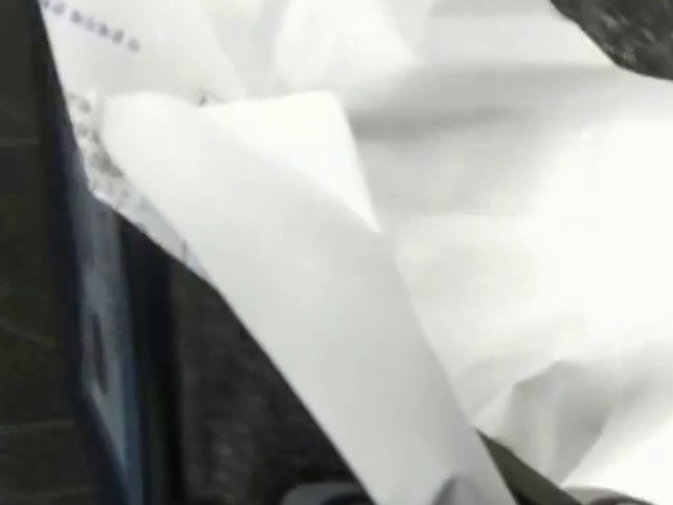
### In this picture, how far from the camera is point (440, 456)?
132mm

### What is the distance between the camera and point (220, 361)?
198mm

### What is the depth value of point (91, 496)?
1046mm

